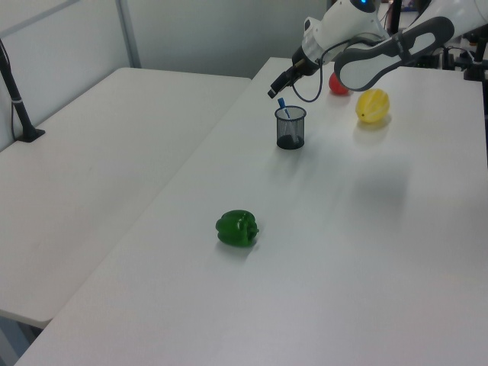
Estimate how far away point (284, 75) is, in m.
1.18
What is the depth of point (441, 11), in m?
0.91
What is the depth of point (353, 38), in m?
1.08
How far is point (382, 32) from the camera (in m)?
1.06
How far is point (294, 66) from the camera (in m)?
1.19
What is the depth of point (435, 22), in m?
0.91
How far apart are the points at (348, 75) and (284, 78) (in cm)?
20.8
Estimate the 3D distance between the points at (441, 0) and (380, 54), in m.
0.15
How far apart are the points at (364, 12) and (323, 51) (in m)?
0.13
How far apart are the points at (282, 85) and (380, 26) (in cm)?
27.3
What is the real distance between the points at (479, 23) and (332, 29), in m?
0.30
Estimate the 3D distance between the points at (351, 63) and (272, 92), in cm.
28.6
